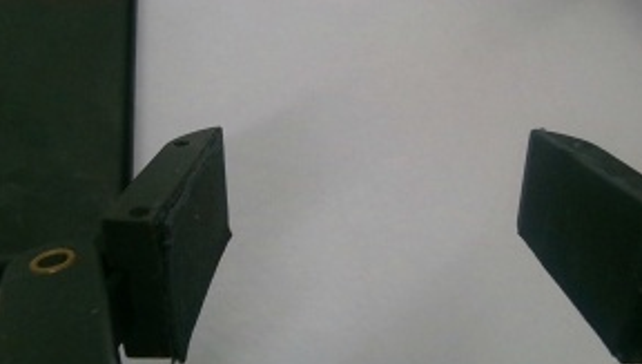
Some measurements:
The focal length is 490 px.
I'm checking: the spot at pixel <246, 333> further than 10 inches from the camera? No
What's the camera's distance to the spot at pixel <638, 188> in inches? About 3.0 inches
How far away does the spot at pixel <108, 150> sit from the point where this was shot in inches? About 5.6 inches
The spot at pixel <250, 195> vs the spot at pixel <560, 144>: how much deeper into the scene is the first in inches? About 2.8 inches
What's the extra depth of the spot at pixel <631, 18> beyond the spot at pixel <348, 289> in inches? About 5.6 inches
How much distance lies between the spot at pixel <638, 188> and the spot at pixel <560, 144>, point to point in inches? About 0.7 inches
